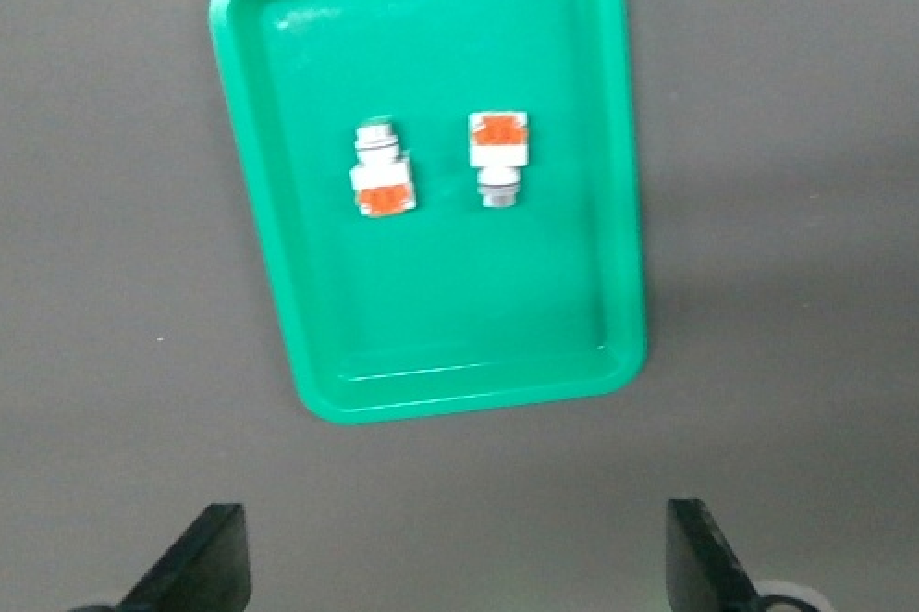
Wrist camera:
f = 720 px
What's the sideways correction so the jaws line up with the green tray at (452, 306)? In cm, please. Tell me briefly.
Something like 3.1 cm to the left.

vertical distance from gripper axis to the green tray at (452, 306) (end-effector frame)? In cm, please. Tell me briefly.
The green tray at (452, 306) is 0.7 cm up.

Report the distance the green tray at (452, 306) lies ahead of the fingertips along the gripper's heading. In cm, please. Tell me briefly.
38.8 cm forward.

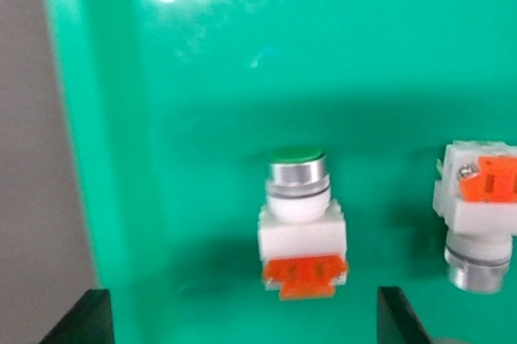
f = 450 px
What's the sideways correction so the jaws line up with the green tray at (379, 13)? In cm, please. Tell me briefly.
Something like 5.6 cm to the right.

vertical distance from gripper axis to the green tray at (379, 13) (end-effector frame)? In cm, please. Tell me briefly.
The green tray at (379, 13) is 11.7 cm up.

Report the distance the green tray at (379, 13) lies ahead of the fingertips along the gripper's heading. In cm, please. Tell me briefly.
4.2 cm forward.

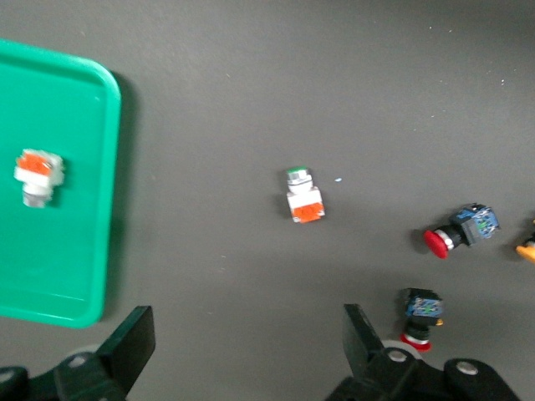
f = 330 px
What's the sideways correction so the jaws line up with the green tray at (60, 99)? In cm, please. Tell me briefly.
Something like 23.4 cm to the left.

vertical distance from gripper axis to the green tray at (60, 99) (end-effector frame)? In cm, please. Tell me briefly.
The green tray at (60, 99) is 16.5 cm up.

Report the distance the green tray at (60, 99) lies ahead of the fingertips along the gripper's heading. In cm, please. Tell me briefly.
22.4 cm forward.

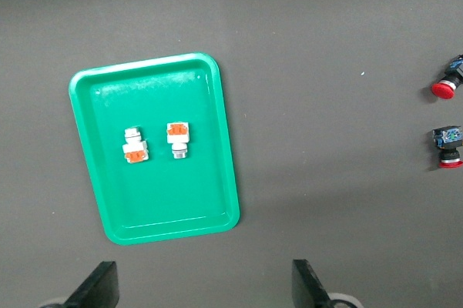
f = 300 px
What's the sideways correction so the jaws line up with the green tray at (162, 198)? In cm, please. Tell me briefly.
Something like 11.4 cm to the left.

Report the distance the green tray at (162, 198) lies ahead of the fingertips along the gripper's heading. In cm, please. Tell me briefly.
42.3 cm forward.

